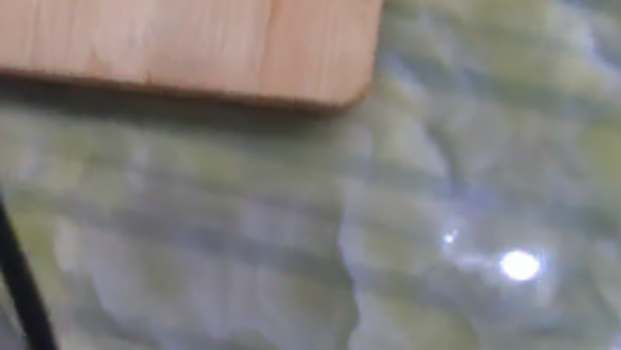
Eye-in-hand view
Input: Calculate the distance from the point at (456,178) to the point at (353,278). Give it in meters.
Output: Around 0.052 m
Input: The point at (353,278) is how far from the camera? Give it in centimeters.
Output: Around 38.7 cm
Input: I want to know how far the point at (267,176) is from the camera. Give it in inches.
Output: Around 15.1 in
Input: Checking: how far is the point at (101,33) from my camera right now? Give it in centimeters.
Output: Around 35.9 cm
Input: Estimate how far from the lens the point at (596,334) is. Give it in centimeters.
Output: Around 40.1 cm
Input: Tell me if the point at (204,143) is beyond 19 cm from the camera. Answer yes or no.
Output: Yes
